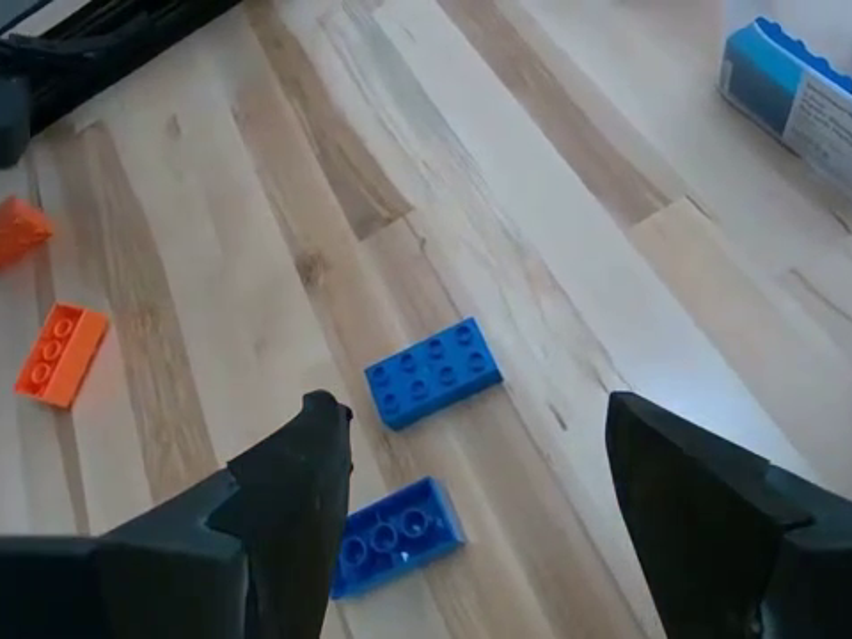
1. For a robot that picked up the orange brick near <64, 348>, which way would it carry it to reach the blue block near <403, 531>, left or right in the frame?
right
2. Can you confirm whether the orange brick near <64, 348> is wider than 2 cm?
yes
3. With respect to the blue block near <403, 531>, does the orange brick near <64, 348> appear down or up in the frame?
up
